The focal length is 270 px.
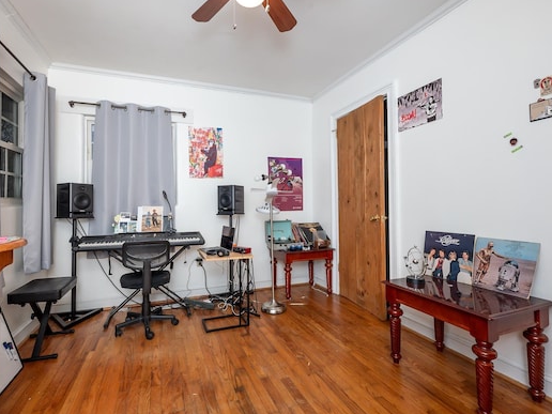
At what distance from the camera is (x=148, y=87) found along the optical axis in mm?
3073

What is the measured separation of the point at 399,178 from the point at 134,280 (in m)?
2.64

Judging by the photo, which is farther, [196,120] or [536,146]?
[196,120]

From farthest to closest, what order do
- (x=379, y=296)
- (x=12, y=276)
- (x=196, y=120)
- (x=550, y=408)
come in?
(x=196, y=120)
(x=379, y=296)
(x=12, y=276)
(x=550, y=408)

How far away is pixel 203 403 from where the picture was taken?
158cm

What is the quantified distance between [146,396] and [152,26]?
2767 mm

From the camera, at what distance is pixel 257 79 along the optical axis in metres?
3.29

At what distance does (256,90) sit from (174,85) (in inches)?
41.3

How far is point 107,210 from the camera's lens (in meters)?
2.81

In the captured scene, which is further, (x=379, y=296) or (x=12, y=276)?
(x=379, y=296)

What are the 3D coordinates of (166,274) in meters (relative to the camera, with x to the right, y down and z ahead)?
(-1.07, 0.64, 2.55)

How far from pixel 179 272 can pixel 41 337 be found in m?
1.43

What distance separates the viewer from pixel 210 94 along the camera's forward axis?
3382 mm

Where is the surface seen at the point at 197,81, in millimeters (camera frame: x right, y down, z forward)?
(-990, -1556, 3255)

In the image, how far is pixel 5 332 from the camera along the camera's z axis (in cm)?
172

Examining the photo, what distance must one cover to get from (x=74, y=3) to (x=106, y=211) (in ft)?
6.08

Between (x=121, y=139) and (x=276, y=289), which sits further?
(x=276, y=289)

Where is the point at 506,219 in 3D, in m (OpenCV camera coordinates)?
(1.51, 0.08, 1.94)

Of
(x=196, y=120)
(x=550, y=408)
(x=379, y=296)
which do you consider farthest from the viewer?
(x=196, y=120)

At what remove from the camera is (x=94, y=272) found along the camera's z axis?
113 inches

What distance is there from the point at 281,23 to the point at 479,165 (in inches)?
67.7

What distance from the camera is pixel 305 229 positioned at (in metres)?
3.63

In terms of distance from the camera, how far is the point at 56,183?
2672mm
